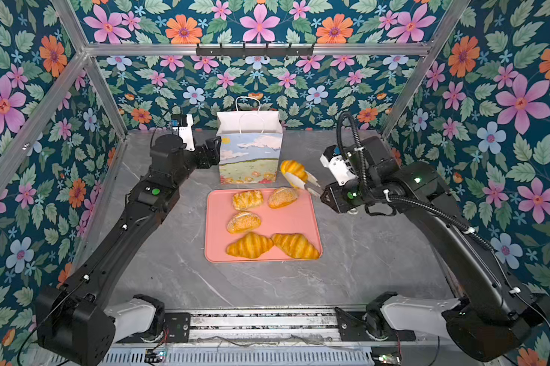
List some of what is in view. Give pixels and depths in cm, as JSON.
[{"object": "black hook rail", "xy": [244, 50], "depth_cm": 92.3}, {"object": "braided bread loaf", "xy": [242, 200], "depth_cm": 96.3}]
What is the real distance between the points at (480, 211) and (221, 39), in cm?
95.4
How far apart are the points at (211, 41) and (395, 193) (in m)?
0.76
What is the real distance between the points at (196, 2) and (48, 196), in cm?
73.6
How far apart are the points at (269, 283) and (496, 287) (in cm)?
56.4
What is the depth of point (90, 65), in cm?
97.8
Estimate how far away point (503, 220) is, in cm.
72.3
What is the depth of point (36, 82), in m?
0.77
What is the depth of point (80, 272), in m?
0.43
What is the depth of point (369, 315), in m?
0.67
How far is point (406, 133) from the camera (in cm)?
113.5
